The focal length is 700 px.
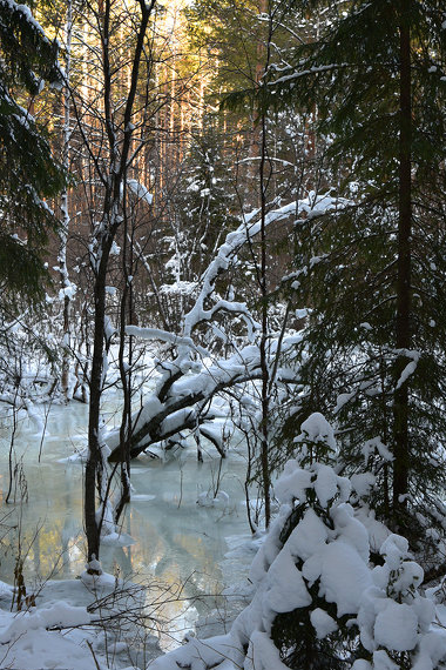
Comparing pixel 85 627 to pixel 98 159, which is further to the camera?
pixel 98 159

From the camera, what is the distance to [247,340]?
15102 mm

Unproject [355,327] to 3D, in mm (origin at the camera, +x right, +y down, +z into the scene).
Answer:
(1116, -62, 5951)

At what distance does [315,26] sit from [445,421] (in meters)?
10.9

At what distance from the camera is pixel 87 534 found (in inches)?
294

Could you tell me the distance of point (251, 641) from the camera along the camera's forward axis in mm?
3401

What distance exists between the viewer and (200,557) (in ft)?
27.5

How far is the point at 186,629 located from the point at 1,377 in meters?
9.68

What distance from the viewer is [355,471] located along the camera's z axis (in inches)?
243

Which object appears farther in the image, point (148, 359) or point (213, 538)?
point (148, 359)

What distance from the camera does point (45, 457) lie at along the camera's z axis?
498 inches

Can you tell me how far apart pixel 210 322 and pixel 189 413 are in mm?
1615

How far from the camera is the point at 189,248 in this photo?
21.2 meters

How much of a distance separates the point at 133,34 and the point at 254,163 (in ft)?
39.9

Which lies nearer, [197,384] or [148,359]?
[197,384]

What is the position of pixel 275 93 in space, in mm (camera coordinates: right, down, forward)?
(437, -2007, 5998)

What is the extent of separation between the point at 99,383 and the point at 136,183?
2435mm

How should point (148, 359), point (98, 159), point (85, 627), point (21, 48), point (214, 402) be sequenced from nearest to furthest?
1. point (85, 627)
2. point (98, 159)
3. point (21, 48)
4. point (214, 402)
5. point (148, 359)

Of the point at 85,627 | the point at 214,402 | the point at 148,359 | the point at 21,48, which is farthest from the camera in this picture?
the point at 148,359

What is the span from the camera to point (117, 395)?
17.6 m

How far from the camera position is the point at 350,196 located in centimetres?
906

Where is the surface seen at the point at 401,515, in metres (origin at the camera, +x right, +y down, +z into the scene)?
(1.47, 1.48, 5.68)

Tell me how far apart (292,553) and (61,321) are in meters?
16.7
